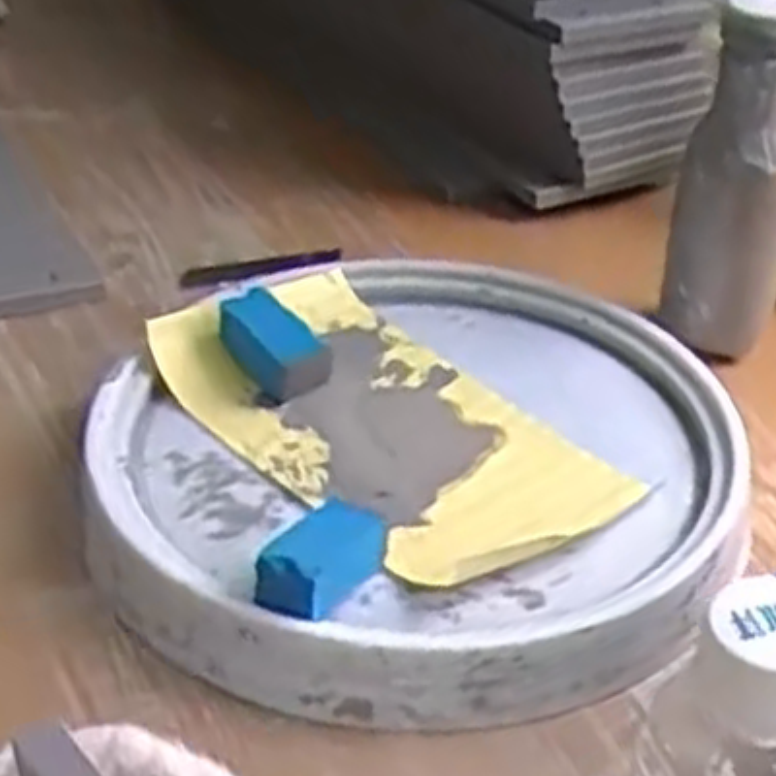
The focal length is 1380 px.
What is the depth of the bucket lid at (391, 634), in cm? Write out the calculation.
Opposite edges: (81, 495), (752, 495)
Actual size ≈ 30.8 cm
Size in the image = 752 − 81 = 671 px
Distance = focal length × actual size / size in the image = 1380 × 30.8 / 671 = 63.3 cm
